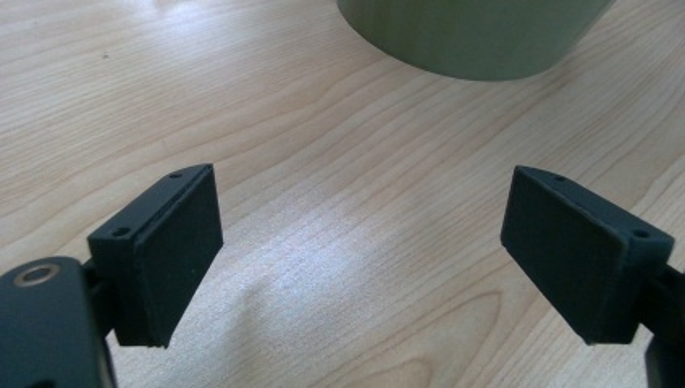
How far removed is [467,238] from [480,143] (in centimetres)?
5.5

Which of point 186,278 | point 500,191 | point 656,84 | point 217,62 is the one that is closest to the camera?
point 186,278

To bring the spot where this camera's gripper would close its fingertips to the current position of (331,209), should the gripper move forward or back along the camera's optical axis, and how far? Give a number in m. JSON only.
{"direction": "forward", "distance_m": 0.044}

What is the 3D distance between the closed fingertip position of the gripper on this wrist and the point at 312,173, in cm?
5.5

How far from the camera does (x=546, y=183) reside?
86 millimetres

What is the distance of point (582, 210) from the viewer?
0.244 ft

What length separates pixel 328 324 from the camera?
0.420 feet

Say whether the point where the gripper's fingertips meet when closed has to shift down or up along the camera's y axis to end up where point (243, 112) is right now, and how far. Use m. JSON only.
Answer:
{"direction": "up", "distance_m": 0.036}

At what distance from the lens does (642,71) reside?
8.51 inches

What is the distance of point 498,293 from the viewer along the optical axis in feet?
0.454

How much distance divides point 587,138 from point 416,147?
0.311 feet

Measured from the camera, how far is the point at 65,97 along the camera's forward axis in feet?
0.556

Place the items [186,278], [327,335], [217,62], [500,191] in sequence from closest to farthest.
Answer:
[186,278] → [327,335] → [500,191] → [217,62]

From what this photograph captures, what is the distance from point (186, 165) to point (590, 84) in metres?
0.228

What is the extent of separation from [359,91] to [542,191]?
12.2cm

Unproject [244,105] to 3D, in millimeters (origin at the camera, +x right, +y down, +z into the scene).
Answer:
(-49, -44, 176)

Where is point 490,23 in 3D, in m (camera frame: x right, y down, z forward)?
(0.071, -0.082, 0.168)

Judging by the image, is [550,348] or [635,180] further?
[635,180]

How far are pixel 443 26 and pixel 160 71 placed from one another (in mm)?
148

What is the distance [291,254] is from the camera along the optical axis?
5.50 inches

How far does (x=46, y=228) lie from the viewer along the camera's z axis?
13.7 cm

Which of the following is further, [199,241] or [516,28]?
[516,28]

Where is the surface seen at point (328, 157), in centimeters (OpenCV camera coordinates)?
(-0.6, -1.7, 16.4)

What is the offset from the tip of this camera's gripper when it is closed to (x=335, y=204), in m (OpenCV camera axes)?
(-0.008, 0.009, 0.045)

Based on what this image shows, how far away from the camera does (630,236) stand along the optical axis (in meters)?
0.064

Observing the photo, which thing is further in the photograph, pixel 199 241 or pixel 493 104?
pixel 493 104
